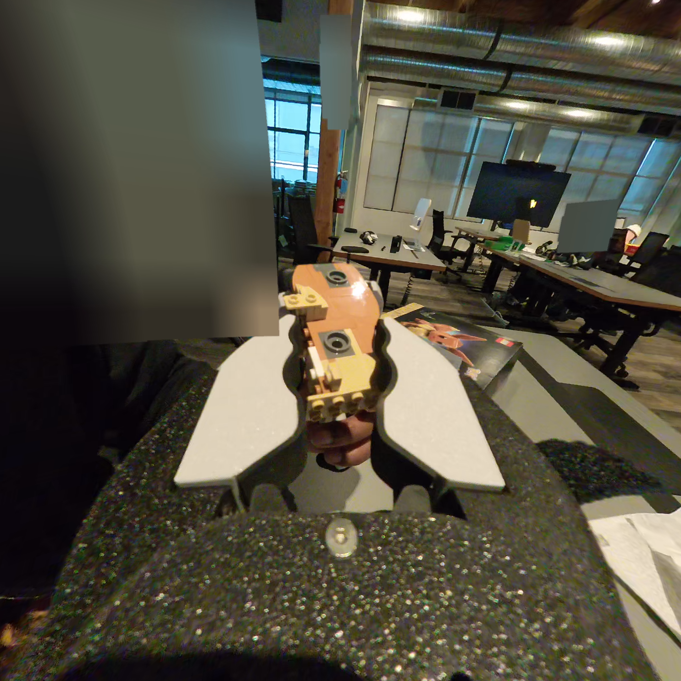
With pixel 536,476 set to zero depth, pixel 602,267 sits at 409.0 centimetres.
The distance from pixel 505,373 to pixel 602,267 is 514.7 centimetres.
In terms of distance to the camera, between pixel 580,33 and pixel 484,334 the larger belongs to pixel 580,33.
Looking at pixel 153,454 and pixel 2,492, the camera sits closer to pixel 153,454.
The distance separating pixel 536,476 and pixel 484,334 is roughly 60.4 centimetres.
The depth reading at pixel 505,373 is 54.7 centimetres.
